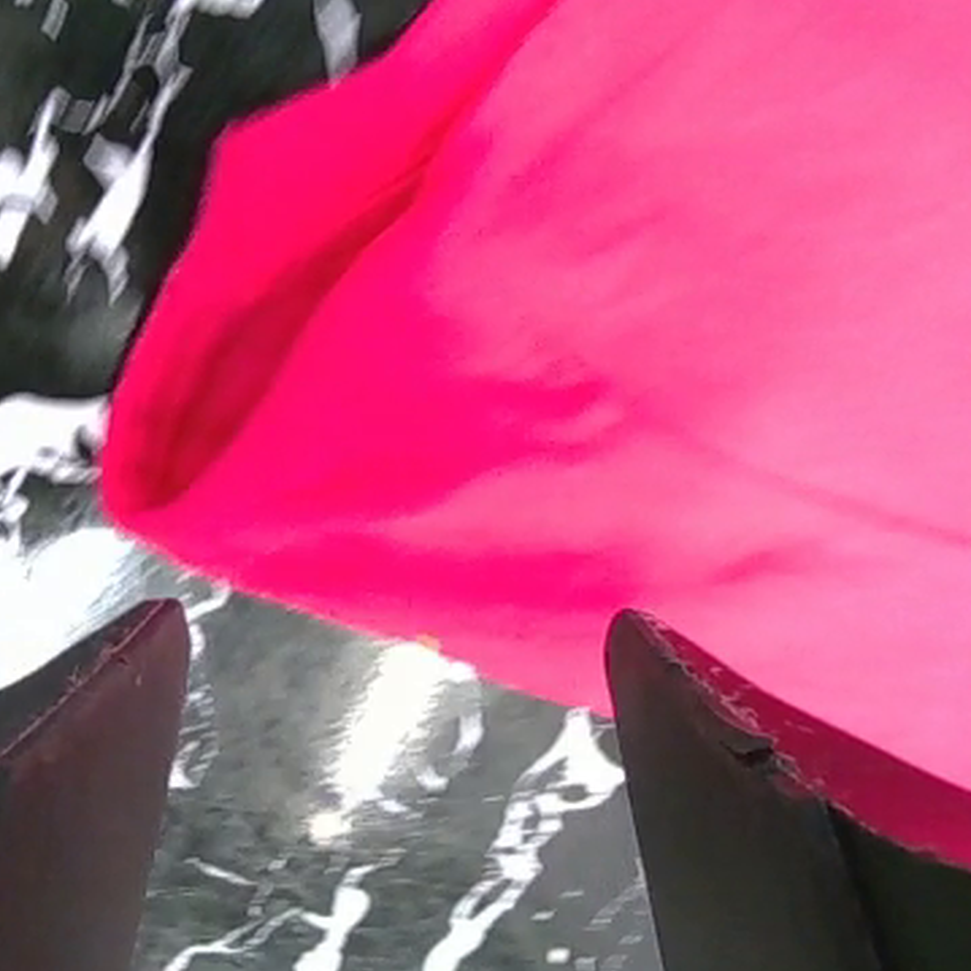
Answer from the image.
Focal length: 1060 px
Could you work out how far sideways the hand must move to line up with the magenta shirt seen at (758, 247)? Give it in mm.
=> right by 70
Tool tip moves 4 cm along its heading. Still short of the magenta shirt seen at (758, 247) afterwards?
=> Yes.
